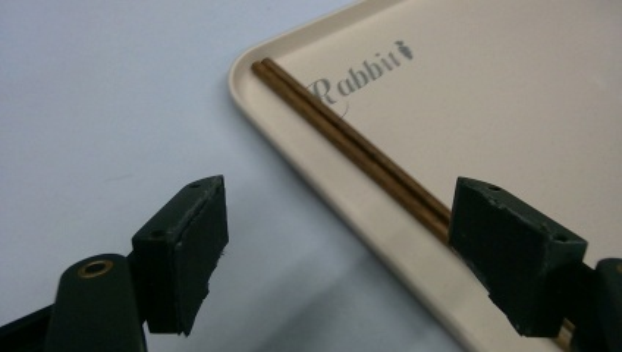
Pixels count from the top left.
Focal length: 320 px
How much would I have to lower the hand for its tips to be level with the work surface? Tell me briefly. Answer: The drop is 4.3 centimetres.
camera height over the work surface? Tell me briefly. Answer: The camera is at 14.3 centimetres.
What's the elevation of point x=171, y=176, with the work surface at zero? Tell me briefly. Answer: Its height is 0.0 centimetres.
